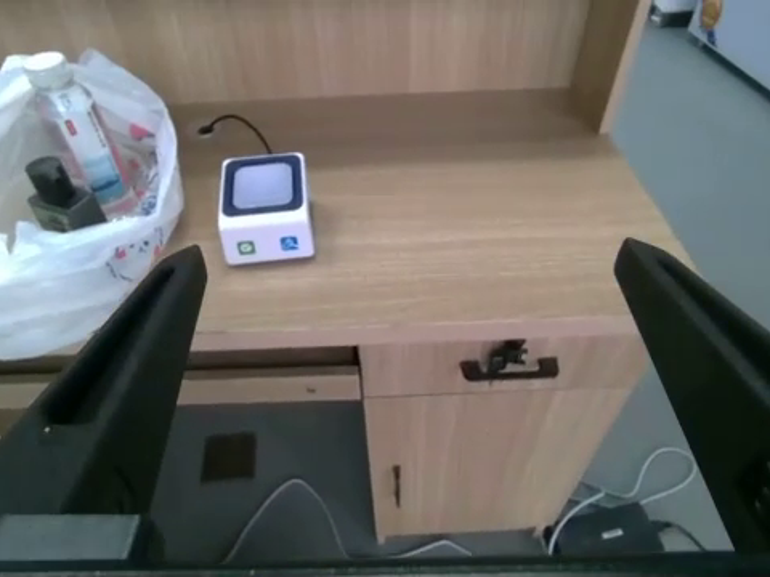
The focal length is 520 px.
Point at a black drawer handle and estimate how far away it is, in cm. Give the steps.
Pixel: (509, 353)
Edges: (460, 363), (555, 357)
Apparent size = sqrt((555 - 460)^2 + (363 - 357)^2) = 95 px
Physical size: about 10.8 cm
Distance = focal length * physical size / apparent size = 520 * 10.8 / 95 = 59.1 cm
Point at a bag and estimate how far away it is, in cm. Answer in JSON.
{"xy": [10, 287], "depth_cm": 44.5}
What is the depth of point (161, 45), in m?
0.781
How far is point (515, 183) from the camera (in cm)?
65.9
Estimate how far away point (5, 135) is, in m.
0.546
